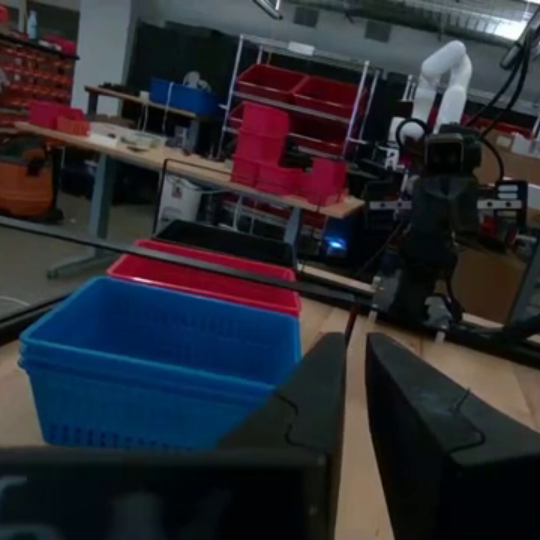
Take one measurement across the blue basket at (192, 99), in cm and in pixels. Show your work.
Physical size ≈ 55.3 cm
Edges: (150, 88), (218, 106)
Size in pixels = sqrt((218 - 150)^2 + (106 - 88)^2) = 70 px
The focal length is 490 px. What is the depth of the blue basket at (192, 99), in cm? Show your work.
Depth = focal length * physical size / size in pixels = 490 * 55.3 / 70 = 387.1 cm
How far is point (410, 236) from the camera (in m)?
0.72
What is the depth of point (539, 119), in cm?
435.6
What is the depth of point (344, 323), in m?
0.72
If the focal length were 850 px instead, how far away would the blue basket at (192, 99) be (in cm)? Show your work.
Depth = focal length * physical size / size in pixels = 850 * 55.3 / 70 = 671.5 cm
